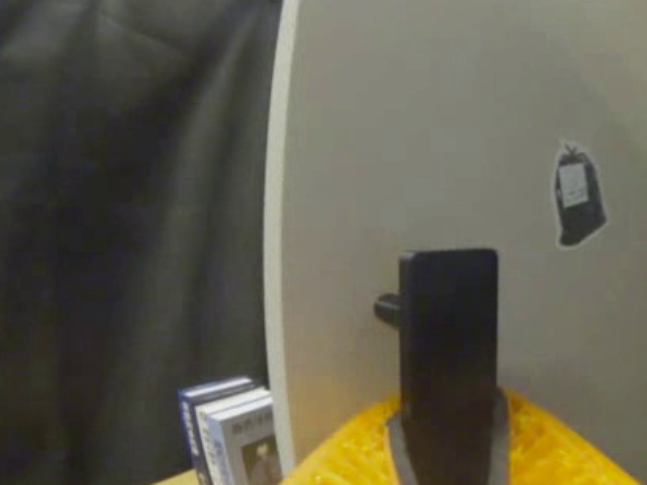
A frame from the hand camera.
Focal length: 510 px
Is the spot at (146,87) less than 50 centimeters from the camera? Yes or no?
No.
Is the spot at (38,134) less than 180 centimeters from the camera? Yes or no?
Yes.
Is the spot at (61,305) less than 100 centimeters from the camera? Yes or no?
Yes.
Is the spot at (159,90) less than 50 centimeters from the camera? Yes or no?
No.
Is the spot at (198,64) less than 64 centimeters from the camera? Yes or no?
No.
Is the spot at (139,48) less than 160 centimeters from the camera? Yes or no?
Yes.
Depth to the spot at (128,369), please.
90.7 centimeters or so.
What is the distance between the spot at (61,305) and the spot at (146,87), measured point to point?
47.9 centimeters or so.
